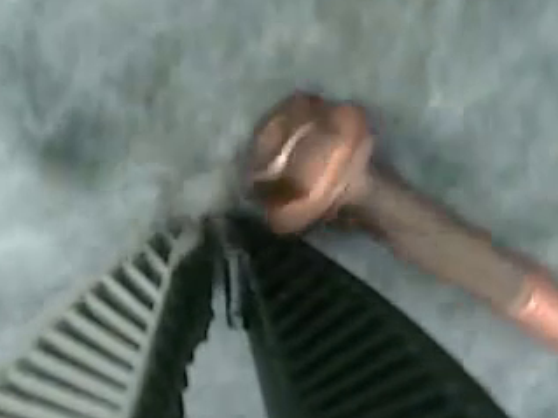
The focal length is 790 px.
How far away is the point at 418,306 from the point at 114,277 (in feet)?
0.155

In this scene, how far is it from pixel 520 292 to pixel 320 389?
0.128ft

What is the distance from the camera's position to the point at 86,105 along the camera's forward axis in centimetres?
11.0

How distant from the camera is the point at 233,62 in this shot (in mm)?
107

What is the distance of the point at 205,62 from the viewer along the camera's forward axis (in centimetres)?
10.7

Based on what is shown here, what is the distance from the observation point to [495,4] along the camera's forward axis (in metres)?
0.103

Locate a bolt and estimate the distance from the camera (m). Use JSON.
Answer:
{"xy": [436, 242], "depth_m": 0.114}

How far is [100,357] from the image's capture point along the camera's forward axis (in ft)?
0.316

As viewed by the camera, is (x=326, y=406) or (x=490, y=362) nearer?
(x=326, y=406)

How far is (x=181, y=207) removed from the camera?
0.117m

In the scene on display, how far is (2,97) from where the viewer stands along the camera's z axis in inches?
4.33

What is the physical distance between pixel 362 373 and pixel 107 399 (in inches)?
1.16

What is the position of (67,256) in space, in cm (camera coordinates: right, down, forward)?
(-3.2, 0.7, 12.1)

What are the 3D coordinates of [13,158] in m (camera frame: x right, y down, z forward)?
(-0.038, -0.007, 0.114)

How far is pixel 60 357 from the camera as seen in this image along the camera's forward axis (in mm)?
96

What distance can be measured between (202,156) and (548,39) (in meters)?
0.051
